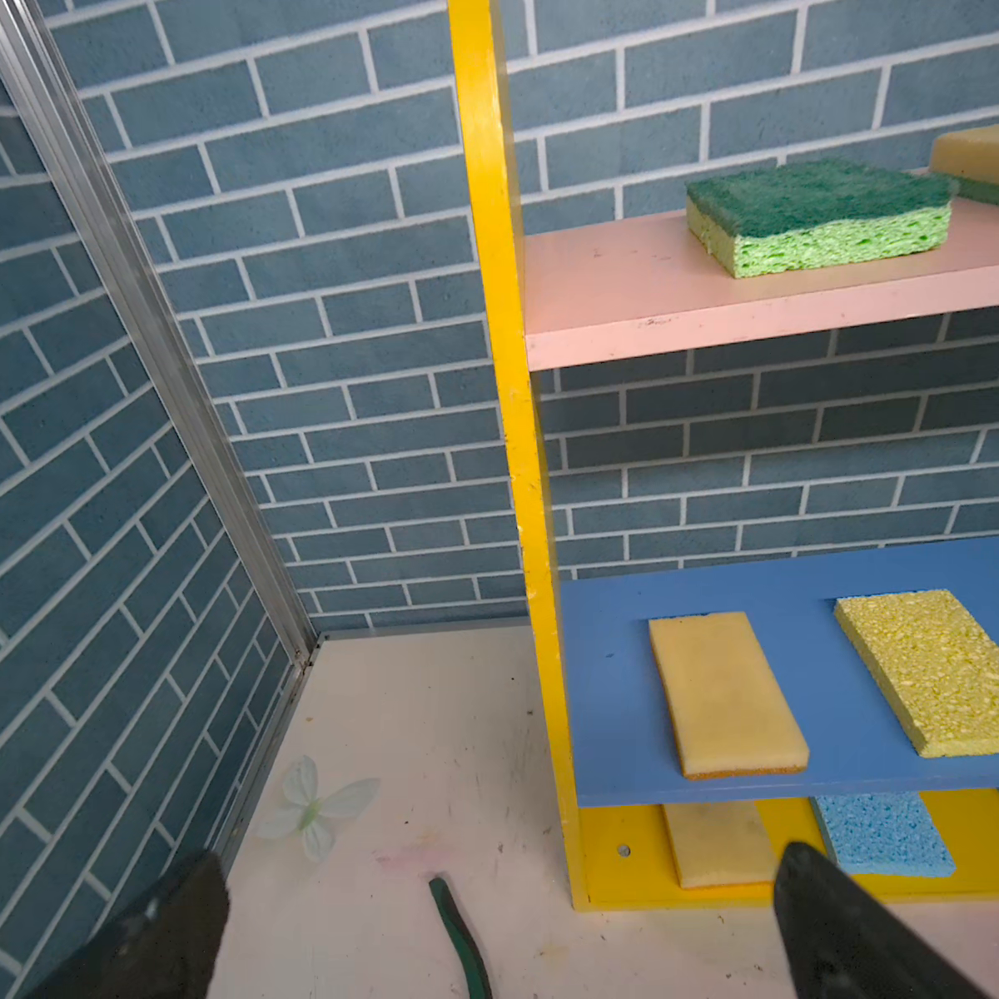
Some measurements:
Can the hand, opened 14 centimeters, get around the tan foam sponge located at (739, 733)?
Yes
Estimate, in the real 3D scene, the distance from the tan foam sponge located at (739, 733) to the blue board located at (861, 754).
~7.5 centimeters
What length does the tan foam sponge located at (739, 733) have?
~11.2 centimeters
